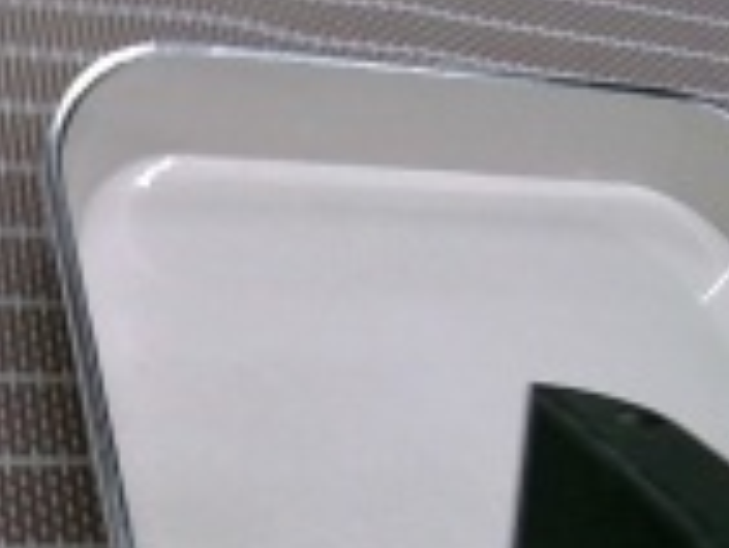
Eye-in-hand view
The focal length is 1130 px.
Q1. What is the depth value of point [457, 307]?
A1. 19.9 centimeters

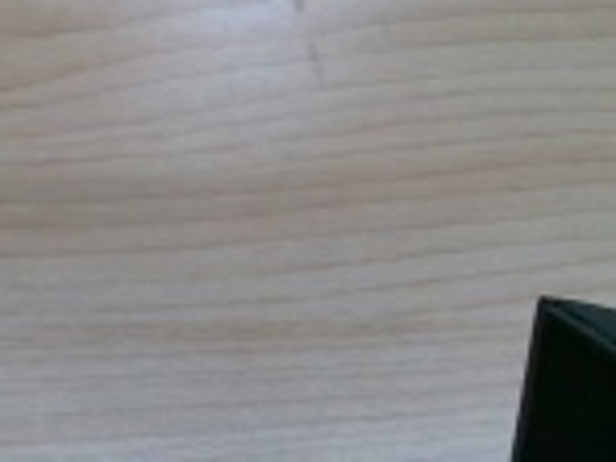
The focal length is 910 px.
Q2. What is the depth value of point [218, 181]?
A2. 15.6 centimeters

